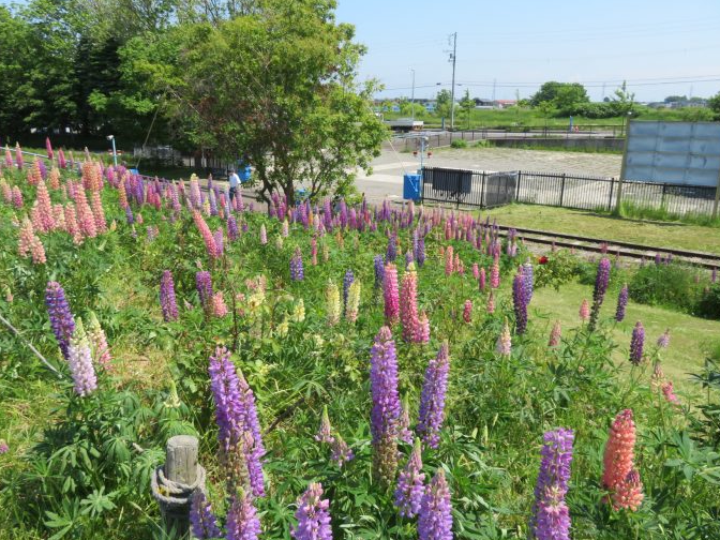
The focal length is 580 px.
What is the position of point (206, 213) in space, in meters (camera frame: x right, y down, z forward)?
(-2.32, -0.85, 8.74)

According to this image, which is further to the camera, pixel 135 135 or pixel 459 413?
pixel 135 135

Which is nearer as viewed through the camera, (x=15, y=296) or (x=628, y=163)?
(x=15, y=296)

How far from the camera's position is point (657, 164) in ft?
72.3

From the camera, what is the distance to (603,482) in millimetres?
2661

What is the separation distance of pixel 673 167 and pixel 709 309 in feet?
37.3

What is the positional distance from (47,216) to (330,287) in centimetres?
296

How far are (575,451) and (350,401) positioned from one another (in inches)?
57.9

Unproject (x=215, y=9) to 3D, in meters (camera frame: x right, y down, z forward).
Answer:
(-9.18, -16.58, 37.25)

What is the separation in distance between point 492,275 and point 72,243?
504 centimetres

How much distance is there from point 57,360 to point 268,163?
12.0 metres

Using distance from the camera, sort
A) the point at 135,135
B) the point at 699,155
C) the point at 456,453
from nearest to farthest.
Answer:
the point at 456,453, the point at 699,155, the point at 135,135

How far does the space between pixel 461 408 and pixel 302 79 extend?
12.4 m

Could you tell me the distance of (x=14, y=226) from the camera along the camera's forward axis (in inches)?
245

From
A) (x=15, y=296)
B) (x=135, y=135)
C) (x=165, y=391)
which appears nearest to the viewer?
(x=165, y=391)

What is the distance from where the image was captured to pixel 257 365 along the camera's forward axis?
4.12 metres

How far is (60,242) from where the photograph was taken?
219 inches

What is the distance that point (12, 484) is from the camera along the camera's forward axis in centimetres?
333

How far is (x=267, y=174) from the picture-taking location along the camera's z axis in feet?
55.0

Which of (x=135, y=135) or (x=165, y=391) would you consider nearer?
(x=165, y=391)

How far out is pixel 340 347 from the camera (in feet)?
14.9

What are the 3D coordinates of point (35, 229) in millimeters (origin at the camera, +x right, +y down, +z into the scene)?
(-3138, -389, 5555)

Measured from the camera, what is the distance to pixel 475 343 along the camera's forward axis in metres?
5.36
